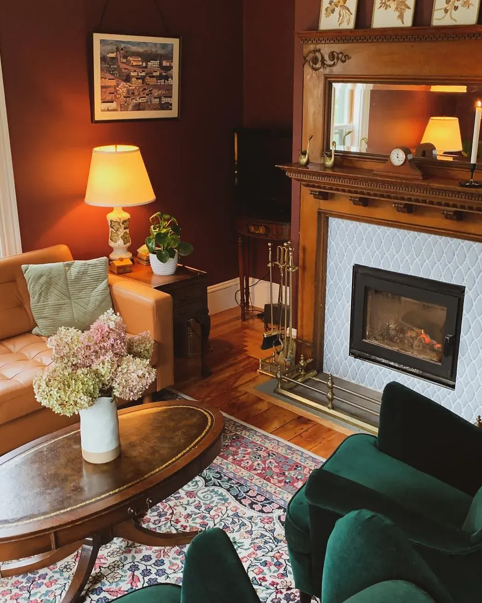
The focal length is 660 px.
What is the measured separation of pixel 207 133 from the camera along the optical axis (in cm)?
486

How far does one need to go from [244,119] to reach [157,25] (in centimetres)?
100

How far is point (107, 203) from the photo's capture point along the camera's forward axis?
3898 mm

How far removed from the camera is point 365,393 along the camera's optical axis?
3.90 metres

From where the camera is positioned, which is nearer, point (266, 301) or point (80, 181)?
point (80, 181)

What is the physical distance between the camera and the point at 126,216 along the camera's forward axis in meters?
4.14

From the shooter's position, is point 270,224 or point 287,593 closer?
point 287,593

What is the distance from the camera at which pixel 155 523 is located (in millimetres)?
2787

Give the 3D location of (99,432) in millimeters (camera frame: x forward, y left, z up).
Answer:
(2362, 501, -463)

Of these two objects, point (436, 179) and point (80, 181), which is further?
point (80, 181)

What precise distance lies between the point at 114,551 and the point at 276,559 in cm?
64

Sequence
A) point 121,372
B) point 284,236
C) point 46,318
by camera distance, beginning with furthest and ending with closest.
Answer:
point 284,236 > point 46,318 > point 121,372

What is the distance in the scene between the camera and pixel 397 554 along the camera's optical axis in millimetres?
1136

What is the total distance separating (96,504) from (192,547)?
0.69 m

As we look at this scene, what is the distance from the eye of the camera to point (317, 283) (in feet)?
13.2

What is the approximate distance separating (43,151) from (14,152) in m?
0.19

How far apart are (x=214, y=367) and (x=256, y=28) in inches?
96.8

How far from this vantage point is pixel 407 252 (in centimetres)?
352

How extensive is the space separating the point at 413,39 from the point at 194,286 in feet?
6.02

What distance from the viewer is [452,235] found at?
130 inches

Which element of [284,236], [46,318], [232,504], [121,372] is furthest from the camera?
[284,236]

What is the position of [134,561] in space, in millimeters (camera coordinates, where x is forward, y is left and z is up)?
(2580, 411, -1009)

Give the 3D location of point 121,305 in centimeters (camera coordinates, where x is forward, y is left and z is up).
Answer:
(375, 67, -2)
